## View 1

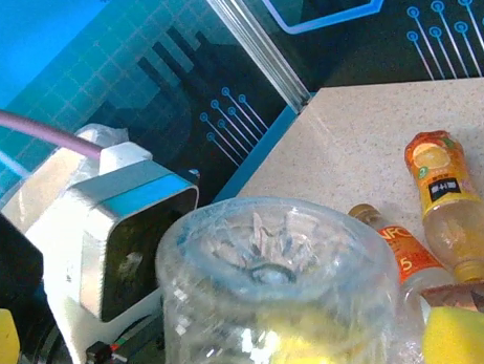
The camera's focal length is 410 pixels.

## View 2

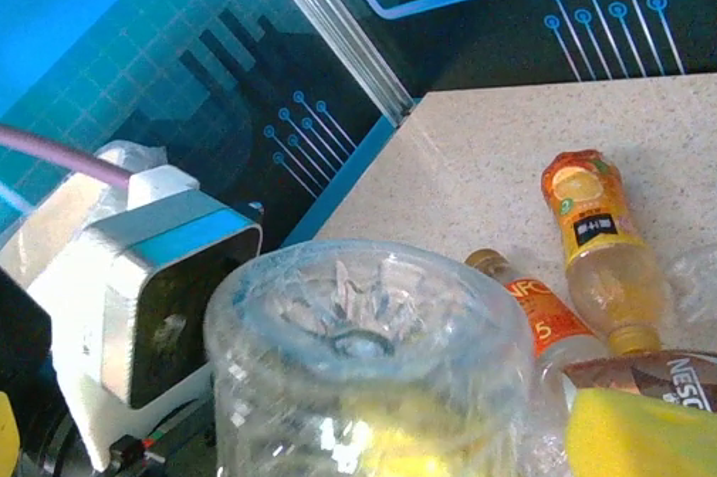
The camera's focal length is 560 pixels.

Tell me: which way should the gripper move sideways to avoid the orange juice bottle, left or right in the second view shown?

left

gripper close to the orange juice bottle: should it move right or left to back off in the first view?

left

